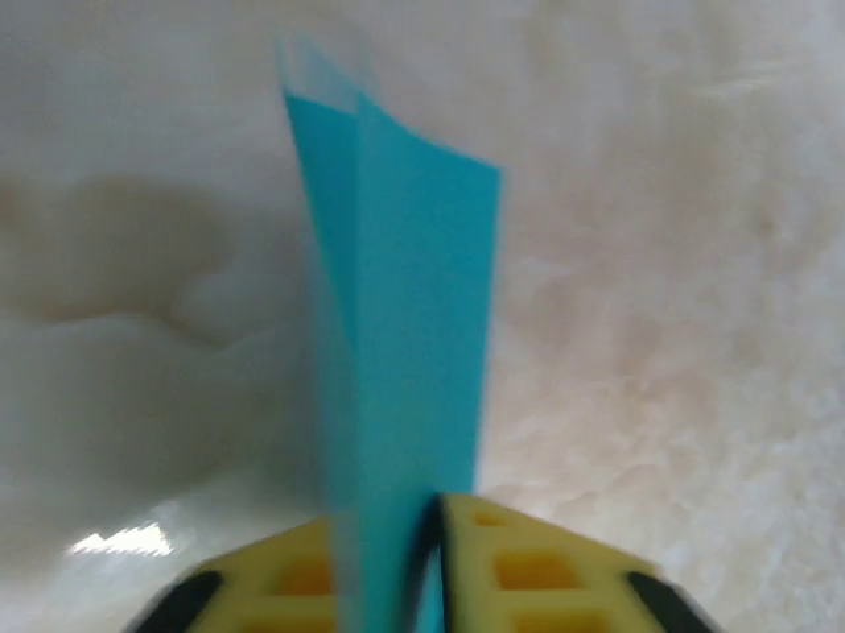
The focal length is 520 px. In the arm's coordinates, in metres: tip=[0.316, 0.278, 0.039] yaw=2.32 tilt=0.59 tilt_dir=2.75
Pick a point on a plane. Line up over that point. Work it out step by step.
Plane: at (403, 303)
Where the gripper would land: (355, 451)
Offset right in the image ≈ 0.012 m
Offset up in the image ≈ 0.034 m
Image right, in the arm's axes = (cos(yaw), sin(yaw)) = (cos(2.32), sin(2.32)) = (-0.681, 0.732)
Image up, in the arm's axes = (-sin(yaw), cos(yaw)) = (-0.732, -0.681)
Move = offset right × image right + offset up × image up = 0.012 × (-0.681, 0.732) + 0.034 × (-0.732, -0.681) = (-0.033, -0.014) m
New position = tip + move = (0.316, 0.278) + (-0.033, -0.014) = (0.283, 0.264) m
Distance to move = √((-0.033)² + (-0.014)²) = 0.036 m
Already lined up (within 0.02 m)? 0.036 ≥ 0.02, so no
